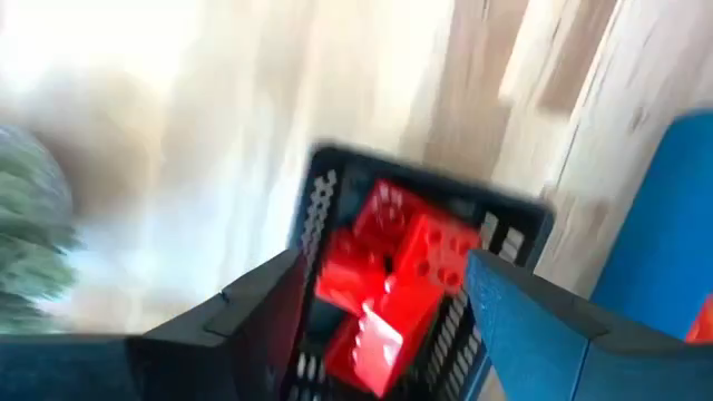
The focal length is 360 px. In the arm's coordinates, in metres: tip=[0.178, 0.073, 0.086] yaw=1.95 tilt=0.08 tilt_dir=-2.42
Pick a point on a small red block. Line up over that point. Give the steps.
Small red block: at (392, 206)
Going straight down, the gripper lands at: (382, 194)
Offset right in the image ≈ 0.006 m
Offset up in the image ≈ -0.007 m
Image right, in the arm's axes = (cos(yaw), sin(yaw)) = (cos(1.95), sin(1.95)) = (-0.370, 0.929)
Image up, in the arm's axes = (-sin(yaw), cos(yaw)) = (-0.929, -0.370)
Move = offset right × image right + offset up × image up = 0.006 × (-0.370, 0.929) + (-0.007) × (-0.929, -0.370) = (0.004, 0.008) m
Target = tip + move = (0.178, 0.073) + (0.004, 0.008) = (0.182, 0.081) m
Length of the move = √(0.004² + 0.008²) = 0.009 m
Lined up before moving (within 0.02 m)? 0.009 < 0.02, so yes
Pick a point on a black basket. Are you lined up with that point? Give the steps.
Black basket: at (510, 218)
Going straight down, the gripper lands at: (382, 194)
Offset right in the image ≈ 0.065 m
Offset up in the image ≈ -0.009 m
Image right, in the arm's axes = (cos(yaw), sin(yaw)) = (cos(1.95), sin(1.95)) = (-0.370, 0.929)
Image up, in the arm's axes = (-sin(yaw), cos(yaw)) = (-0.929, -0.370)
Move = offset right × image right + offset up × image up = 0.065 × (-0.370, 0.929) + (-0.009) × (-0.929, -0.370) = (-0.016, 0.064) m
Target = tip + move = (0.178, 0.073) + (-0.016, 0.064) = (0.162, 0.137) m
Length of the move = √((-0.016)² + 0.064²) = 0.066 m
Lined up (within 0.02 m)? 0.066 ≥ 0.02, so no
